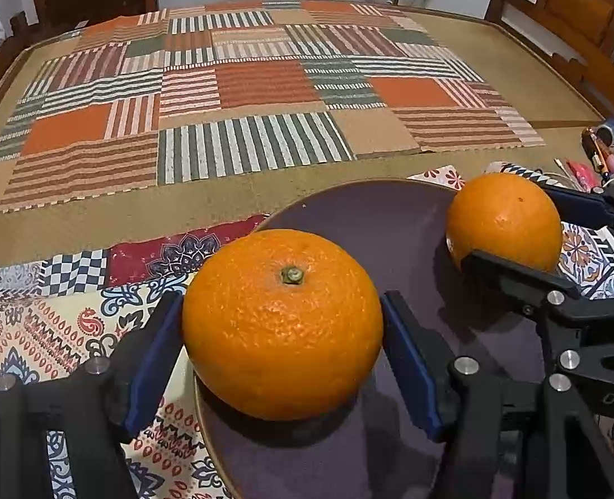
How far from the camera would you say the dark purple plate near 395,490 is in centimeters? Round it. Reply in plain English.
The camera is 11 cm from the dark purple plate near 395,490.

For this image, determine the depth of the bed near 457,130. Use centimeters. Round it. Reply in plain English.
I'd estimate 58 cm.

I need to know which of the orange near 281,323 and the patterned cloth near 4,351 is farther from the camera. Reply in plain English.
The patterned cloth is the more distant one.

Measure the straight-line distance from the dark purple plate near 395,490 to the orange near 281,323. Use centimeters. Round it. Reply in plain English.
It's about 10 cm.

